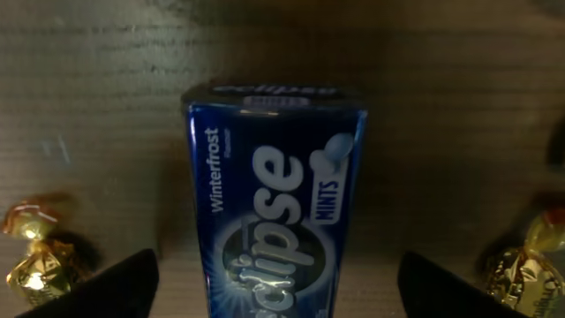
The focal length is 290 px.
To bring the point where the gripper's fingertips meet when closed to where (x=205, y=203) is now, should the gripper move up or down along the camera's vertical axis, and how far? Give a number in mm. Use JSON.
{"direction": "up", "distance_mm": 21}

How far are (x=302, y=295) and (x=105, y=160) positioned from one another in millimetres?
72

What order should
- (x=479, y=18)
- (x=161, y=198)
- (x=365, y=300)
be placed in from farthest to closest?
(x=365, y=300), (x=161, y=198), (x=479, y=18)

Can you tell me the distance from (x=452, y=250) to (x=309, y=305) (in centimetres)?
6.0

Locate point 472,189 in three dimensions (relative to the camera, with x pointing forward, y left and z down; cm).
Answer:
(9.4, -6.3, 0.9)

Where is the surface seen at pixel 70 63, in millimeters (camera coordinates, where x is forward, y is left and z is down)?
(77, 56, -26)

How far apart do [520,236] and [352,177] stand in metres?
0.08

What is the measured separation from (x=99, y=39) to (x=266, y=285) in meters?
0.08

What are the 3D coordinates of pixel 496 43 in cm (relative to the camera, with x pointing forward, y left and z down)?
(7.6, -5.7, -3.1)

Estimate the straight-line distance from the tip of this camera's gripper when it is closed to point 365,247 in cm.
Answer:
3.1

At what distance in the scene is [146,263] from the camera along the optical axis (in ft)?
0.29

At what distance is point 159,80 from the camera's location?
79 mm

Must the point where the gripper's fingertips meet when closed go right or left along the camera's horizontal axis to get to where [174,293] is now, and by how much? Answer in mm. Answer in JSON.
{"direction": "left", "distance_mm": 42}

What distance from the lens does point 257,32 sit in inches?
2.92

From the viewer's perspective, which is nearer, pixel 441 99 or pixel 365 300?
pixel 441 99

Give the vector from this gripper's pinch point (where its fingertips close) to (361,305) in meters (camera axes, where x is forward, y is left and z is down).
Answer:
(0.017, -0.032, 0.028)

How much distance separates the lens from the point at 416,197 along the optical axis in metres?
0.10

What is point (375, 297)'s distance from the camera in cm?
11.5

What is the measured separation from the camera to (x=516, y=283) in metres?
0.09

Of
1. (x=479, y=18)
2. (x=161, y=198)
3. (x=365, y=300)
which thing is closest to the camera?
(x=479, y=18)

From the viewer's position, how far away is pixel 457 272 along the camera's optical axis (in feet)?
0.36

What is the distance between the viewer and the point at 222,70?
3.07 inches

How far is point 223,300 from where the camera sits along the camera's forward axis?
3.24 inches

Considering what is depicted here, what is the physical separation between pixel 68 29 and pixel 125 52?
0.048ft

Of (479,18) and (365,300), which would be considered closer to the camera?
(479,18)

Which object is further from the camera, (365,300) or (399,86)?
(365,300)
